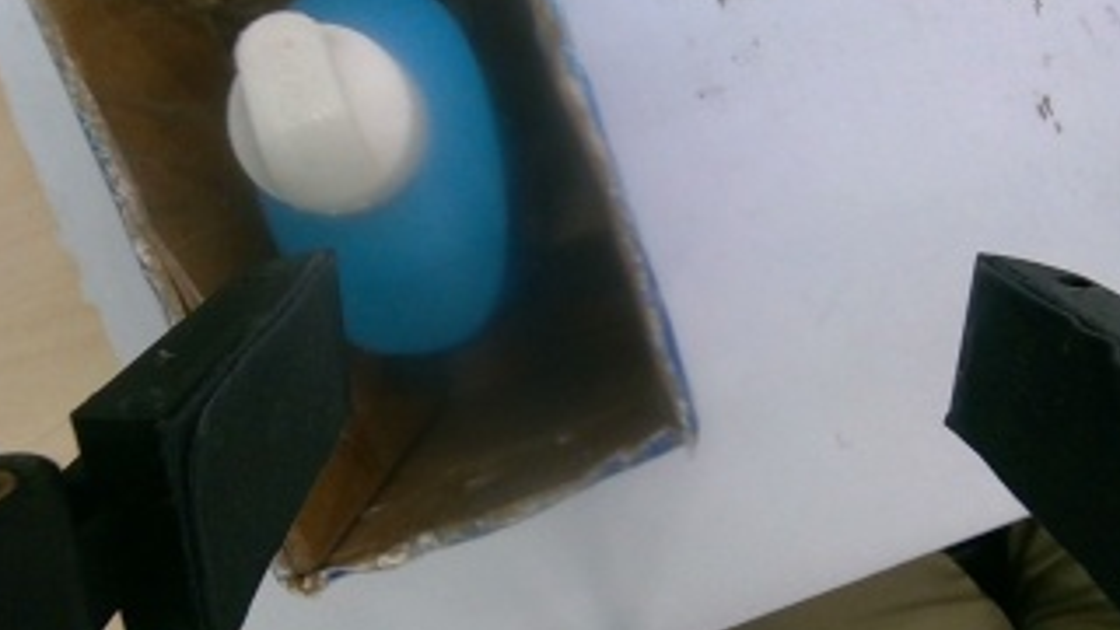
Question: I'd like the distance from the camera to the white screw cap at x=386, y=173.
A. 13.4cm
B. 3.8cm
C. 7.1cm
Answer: A

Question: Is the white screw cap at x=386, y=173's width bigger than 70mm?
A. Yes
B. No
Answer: B

